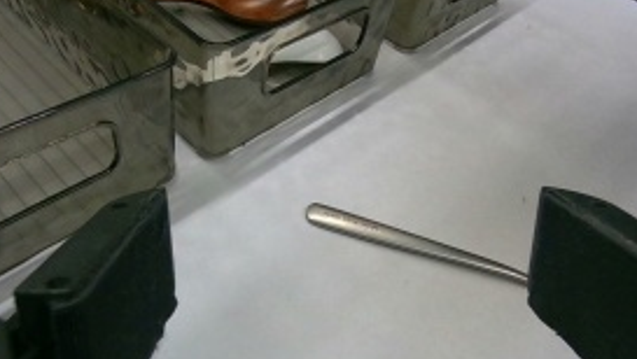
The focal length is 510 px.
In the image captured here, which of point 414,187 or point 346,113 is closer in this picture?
point 414,187

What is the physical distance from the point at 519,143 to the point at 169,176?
22.5 centimetres

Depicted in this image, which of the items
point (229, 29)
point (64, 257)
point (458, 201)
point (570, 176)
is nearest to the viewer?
point (64, 257)

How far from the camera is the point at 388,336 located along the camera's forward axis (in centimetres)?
23.0

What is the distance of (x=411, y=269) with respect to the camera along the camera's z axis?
0.841ft

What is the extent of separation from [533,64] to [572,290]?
0.359 m

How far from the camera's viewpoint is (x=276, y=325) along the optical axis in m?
0.224

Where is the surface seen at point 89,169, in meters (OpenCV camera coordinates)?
(-0.118, -0.005, 0.259)

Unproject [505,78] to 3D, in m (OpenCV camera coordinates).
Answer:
(0.141, -0.077, 0.385)

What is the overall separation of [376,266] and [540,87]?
22.1 cm

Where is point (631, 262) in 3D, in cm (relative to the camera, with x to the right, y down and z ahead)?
(4.7, 1.2, 7.5)

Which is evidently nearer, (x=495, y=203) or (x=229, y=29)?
(x=495, y=203)

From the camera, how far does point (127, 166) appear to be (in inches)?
9.05

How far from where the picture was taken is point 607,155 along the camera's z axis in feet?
1.133

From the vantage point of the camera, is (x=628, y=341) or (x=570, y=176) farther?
(x=570, y=176)

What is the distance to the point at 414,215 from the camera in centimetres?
28.0

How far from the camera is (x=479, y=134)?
1.102ft

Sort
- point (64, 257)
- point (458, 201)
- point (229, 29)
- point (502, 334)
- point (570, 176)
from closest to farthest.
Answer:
point (64, 257) < point (502, 334) < point (458, 201) < point (570, 176) < point (229, 29)

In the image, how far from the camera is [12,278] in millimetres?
214

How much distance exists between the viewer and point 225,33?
1.164 ft

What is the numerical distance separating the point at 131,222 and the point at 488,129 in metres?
0.298

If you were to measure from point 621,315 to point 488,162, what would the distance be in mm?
251

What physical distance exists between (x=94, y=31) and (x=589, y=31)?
0.411 m
